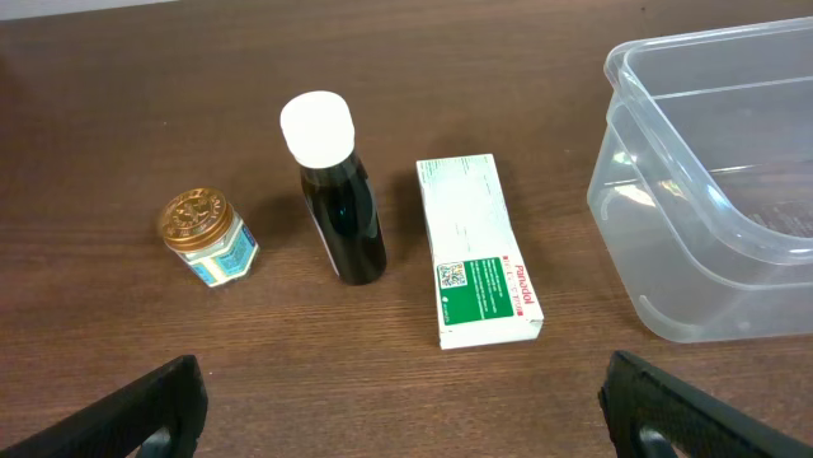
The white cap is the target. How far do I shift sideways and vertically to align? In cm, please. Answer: left 3.9 and up 3.8
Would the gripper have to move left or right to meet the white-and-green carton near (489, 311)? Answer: right
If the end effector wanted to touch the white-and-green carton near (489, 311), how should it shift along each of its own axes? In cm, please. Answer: right 4.0, down 5.2 and forward 9.3
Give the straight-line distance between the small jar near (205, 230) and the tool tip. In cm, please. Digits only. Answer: 17.2
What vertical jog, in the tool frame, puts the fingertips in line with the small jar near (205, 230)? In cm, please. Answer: down 2.7
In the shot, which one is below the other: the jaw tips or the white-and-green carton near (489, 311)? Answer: the jaw tips
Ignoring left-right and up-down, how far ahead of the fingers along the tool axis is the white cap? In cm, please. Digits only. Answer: 10.6
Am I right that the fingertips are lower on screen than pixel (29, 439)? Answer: no
